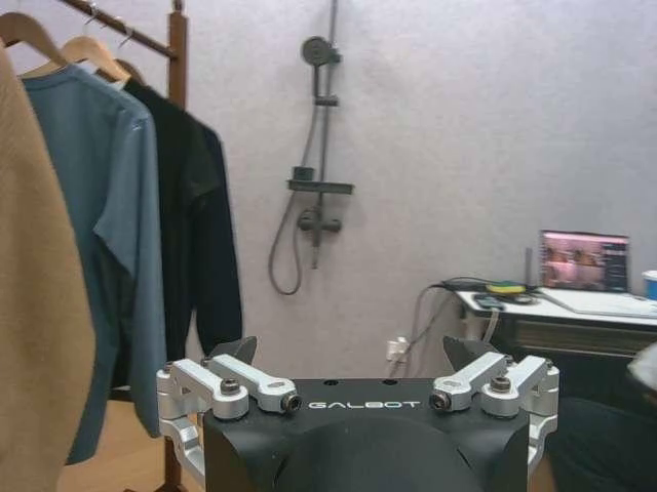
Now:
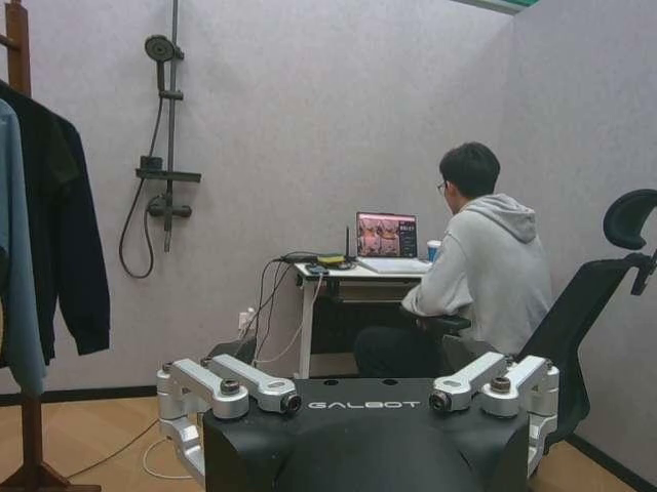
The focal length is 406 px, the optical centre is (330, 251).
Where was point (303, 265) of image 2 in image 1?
[469, 295]
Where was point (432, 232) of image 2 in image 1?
[651, 260]
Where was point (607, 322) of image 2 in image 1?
out of view
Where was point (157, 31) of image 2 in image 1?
[314, 33]
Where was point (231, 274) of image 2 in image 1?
[381, 297]
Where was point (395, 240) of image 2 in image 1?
[597, 268]
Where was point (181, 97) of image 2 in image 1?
[335, 103]
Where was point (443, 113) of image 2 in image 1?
out of view
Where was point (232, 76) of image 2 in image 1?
[391, 75]
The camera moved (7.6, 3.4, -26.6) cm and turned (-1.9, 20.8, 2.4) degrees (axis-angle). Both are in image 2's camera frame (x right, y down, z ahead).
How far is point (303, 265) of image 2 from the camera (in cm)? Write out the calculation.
Same point in image 1: (469, 295)
Lens distortion: small
Without the rotation = (469, 295) rotated by (1.9, -20.8, -2.4) degrees = (318, 277)
Shift in x = 318 − 303 = 15 px
Pixels from centre = 318 − 330 = -12 px
Depth = (focal length × move right − pixels from centre × move ahead) ÷ shift = (406 × 7.6 − (-12) × (-26.6)) ÷ 15 = (3085.6 − 319.2) ÷ 15 = 2766.4 ÷ 15 = 184.4 cm
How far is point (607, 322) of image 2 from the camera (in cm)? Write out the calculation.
Same point in image 1: out of view, so can't triangulate
Depth ≈ 171.7 cm
